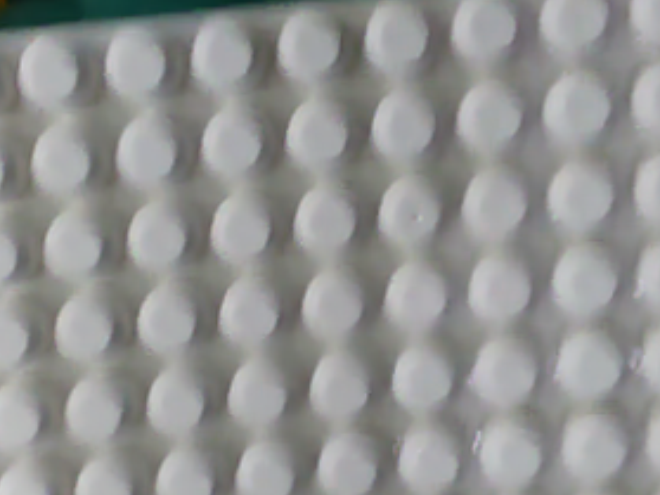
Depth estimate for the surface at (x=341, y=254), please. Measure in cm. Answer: around 40.2 centimeters
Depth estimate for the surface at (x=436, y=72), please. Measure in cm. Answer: around 39.1 centimeters
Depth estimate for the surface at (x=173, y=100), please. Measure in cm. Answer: around 39.4 centimeters
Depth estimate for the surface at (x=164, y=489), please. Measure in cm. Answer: around 41.7 centimeters
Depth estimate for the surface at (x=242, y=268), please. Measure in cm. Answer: around 40.3 centimeters
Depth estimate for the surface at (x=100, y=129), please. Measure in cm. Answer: around 39.6 centimeters
